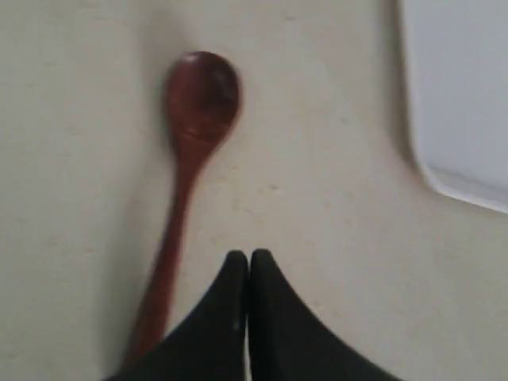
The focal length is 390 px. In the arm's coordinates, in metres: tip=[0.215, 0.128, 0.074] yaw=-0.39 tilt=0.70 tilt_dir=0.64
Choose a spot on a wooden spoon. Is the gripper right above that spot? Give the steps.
Wooden spoon: at (202, 89)
Spot straight below the gripper: (178, 271)
Error right in the image ≈ 0.005 m
Error up in the image ≈ 0.097 m
Image right, in the arm's axes = (cos(yaw), sin(yaw)) = (cos(-0.39), sin(-0.39)) = (0.925, -0.380)
Image up, in the arm's axes = (-sin(yaw), cos(yaw)) = (0.380, 0.925)
Move = error right × image right + error up × image up = 0.005 × (0.925, -0.380) + 0.097 × (0.380, 0.925) = (0.041, 0.088) m
Target = tip + move = (0.215, 0.128) + (0.041, 0.088) = (0.256, 0.216) m
Distance to move = √(0.041² + 0.088²) = 0.097 m
Lined up (within 0.02 m)? 0.097 ≥ 0.02, so no
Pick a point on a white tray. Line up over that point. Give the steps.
White tray: at (456, 39)
Spot straight below the gripper: (178, 271)
Error right in the image ≈ 0.247 m
Error up in the image ≈ 0.206 m
Image right, in the arm's axes = (cos(yaw), sin(yaw)) = (cos(-0.39), sin(-0.39)) = (0.925, -0.380)
Image up, in the arm's axes = (-sin(yaw), cos(yaw)) = (0.380, 0.925)
Move = error right × image right + error up × image up = 0.247 × (0.925, -0.380) + 0.206 × (0.380, 0.925) = (0.307, 0.097) m
Target = tip + move = (0.215, 0.128) + (0.307, 0.097) = (0.522, 0.225) m
Distance to move = √(0.307² + 0.097²) = 0.322 m
Already lined up (within 0.02 m)? 0.322 ≥ 0.02, so no
